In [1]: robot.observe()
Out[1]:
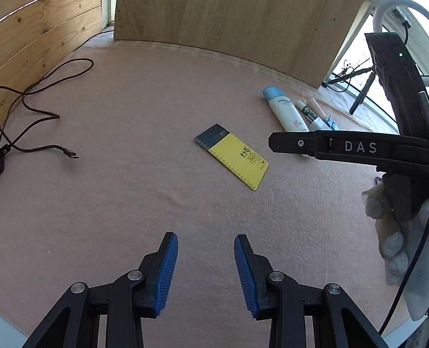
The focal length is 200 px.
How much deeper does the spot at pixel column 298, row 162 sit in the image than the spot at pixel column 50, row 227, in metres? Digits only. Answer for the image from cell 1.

0.127

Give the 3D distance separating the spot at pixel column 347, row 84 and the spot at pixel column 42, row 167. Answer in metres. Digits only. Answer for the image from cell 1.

0.833

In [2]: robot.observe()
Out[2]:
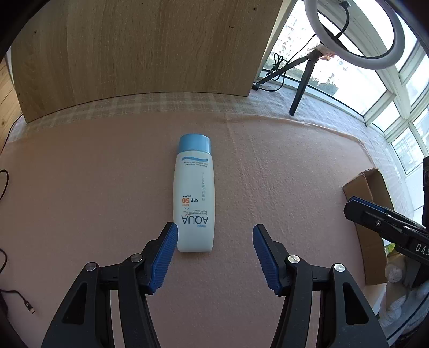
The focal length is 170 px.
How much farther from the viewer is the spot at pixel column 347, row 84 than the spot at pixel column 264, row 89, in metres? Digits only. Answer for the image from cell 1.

0.170

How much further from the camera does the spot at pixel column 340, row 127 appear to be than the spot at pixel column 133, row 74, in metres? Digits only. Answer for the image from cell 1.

0.077

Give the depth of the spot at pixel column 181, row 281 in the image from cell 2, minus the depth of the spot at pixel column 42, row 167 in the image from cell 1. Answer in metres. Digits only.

-0.044

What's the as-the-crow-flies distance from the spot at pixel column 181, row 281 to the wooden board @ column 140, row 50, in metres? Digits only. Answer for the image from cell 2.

0.337

